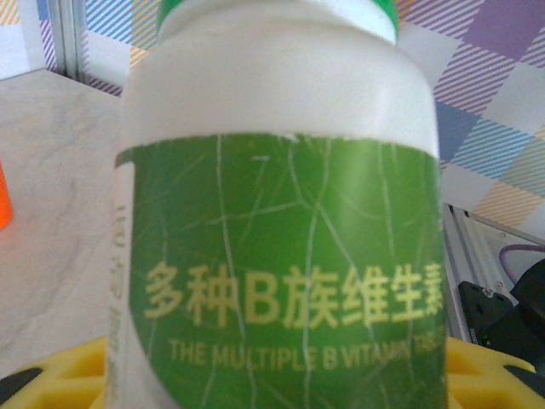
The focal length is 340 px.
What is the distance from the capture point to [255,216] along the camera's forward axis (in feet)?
0.160

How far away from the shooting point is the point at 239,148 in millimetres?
49

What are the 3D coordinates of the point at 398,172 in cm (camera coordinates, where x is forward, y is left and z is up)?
(5.4, -2.1, 0.5)

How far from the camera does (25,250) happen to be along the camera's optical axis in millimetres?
315

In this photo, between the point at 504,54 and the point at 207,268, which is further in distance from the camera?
the point at 504,54

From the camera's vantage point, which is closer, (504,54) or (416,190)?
(416,190)

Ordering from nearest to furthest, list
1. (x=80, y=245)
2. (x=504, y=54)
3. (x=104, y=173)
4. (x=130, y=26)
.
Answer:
(x=80, y=245)
(x=104, y=173)
(x=504, y=54)
(x=130, y=26)

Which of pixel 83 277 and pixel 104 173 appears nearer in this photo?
pixel 83 277

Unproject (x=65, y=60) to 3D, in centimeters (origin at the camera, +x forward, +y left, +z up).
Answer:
(63.0, 38.4, 27.7)

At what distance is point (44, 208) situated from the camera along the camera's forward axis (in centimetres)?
36.0

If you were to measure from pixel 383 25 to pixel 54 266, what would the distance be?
0.343 m

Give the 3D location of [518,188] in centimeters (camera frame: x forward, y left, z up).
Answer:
(57.5, -43.6, 2.9)

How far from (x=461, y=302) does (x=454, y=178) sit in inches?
10.10

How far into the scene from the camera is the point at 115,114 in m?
0.551

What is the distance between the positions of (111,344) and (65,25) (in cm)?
72.3

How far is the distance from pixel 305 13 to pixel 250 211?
0.115ft

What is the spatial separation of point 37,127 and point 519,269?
762 millimetres

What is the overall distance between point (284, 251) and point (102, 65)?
0.737 meters

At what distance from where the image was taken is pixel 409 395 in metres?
0.051

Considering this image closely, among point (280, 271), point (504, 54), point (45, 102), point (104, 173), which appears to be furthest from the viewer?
point (45, 102)

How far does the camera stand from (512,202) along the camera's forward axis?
591 mm

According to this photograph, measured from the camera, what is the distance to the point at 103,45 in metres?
0.625

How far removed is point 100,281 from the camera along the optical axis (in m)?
0.311
